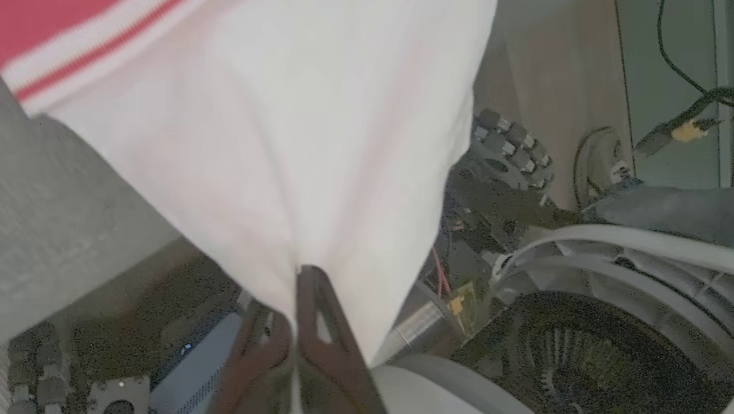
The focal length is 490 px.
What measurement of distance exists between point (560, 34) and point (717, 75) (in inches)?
12.39

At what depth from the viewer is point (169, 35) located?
13.2 cm

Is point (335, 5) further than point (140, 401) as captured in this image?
No

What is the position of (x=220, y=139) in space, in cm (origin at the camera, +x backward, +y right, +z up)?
(-12.9, -4.0, 1.8)

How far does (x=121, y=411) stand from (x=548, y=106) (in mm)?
845

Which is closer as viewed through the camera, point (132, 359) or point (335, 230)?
point (335, 230)

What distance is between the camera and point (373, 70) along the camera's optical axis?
0.142 m

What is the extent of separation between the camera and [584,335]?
302 millimetres

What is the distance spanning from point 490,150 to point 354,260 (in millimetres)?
497

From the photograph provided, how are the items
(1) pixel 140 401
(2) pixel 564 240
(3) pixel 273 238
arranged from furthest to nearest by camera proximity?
(1) pixel 140 401 → (2) pixel 564 240 → (3) pixel 273 238

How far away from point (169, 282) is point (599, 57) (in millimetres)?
919

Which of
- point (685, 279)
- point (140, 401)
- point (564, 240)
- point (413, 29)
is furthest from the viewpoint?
point (140, 401)

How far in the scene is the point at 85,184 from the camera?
0.167 m

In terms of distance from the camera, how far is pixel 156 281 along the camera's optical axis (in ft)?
1.459

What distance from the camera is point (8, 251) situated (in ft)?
0.512

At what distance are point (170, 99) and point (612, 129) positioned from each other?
41.57 inches

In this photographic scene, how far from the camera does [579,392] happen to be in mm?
302

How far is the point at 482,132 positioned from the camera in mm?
591

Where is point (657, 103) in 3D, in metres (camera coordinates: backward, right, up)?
(-1.074, 0.579, 0.206)

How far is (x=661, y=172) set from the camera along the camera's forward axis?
3.690 ft

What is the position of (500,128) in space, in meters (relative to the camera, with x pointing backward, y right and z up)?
(-0.588, 0.149, 0.088)

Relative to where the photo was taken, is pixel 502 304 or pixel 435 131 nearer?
pixel 435 131

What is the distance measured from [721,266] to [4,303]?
0.331m
